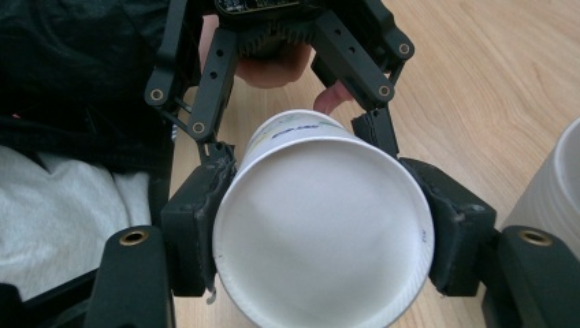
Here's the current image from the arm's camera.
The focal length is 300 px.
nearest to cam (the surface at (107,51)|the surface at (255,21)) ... the surface at (255,21)
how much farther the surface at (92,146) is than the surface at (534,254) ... 277mm
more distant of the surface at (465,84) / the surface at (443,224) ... the surface at (465,84)
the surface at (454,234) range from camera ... 70mm
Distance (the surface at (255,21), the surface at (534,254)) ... 131mm
